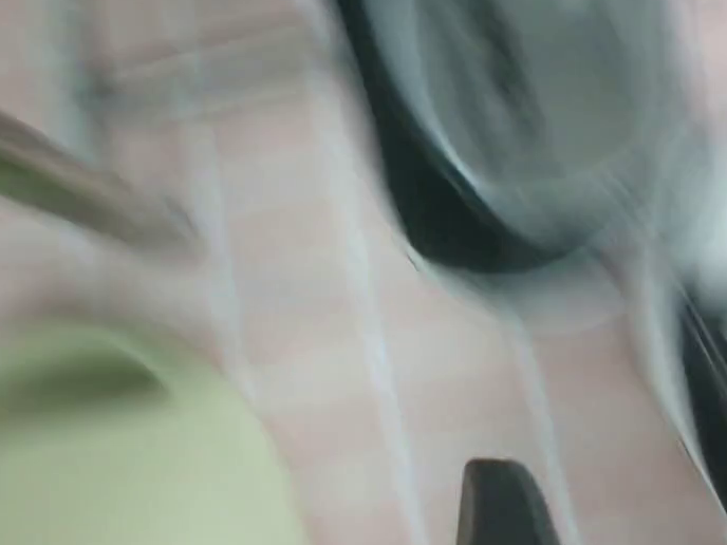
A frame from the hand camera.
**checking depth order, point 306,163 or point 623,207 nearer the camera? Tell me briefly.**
Point 623,207 is closer to the camera.

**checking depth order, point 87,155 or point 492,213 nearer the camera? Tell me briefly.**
Point 492,213 is closer to the camera.

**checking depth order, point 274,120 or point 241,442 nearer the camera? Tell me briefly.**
Point 241,442 is closer to the camera.

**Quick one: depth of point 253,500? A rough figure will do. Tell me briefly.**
Roughly 0.28 m from the viewpoint.

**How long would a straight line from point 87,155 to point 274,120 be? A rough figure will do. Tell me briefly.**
It comes to 0.07 m.

